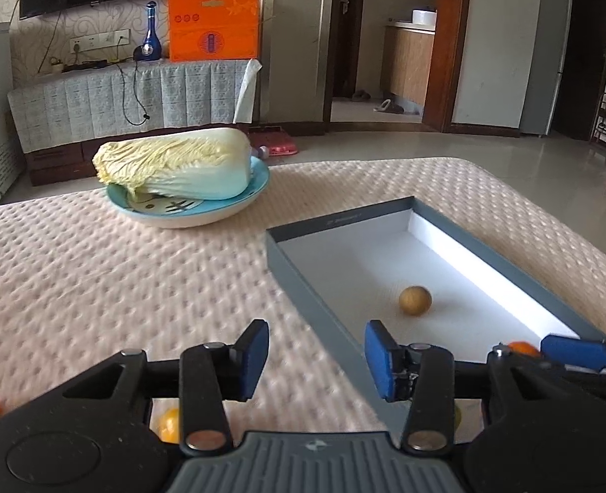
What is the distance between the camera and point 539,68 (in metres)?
2.451

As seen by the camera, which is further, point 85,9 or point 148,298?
point 85,9

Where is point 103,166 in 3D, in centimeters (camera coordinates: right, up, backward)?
(-24.1, 9.5, -39.9)

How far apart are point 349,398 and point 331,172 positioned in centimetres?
37.0

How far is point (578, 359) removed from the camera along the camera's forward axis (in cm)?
18.0

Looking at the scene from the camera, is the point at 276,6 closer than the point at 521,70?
Yes

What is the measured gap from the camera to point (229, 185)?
411 mm

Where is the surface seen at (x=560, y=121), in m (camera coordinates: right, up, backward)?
(2.673, 1.305, -3.071)

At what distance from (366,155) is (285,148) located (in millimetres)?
482

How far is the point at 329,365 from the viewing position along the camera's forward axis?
0.826 feet

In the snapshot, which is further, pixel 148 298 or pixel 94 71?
pixel 94 71

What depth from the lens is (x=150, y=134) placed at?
1.560 meters

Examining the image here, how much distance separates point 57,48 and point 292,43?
4.357 ft

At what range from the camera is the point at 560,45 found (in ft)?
7.770

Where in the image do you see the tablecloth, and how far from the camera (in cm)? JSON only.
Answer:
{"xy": [93, 278], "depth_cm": 31.3}

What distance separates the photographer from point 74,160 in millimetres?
1503

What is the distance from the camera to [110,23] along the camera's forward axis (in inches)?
59.93

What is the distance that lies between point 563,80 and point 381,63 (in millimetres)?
1915
